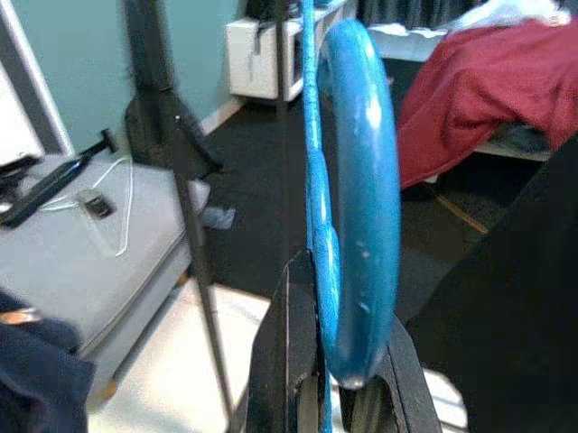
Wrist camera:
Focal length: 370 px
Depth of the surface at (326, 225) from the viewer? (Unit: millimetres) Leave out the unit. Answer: 90
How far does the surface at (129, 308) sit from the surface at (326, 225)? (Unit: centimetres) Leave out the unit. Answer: 79.0
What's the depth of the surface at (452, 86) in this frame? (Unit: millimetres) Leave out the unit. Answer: 1267
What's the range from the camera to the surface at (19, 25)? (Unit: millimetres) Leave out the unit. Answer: 964
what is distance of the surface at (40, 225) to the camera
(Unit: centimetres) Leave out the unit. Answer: 81.8
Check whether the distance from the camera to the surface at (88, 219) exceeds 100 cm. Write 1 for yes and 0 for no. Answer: 0
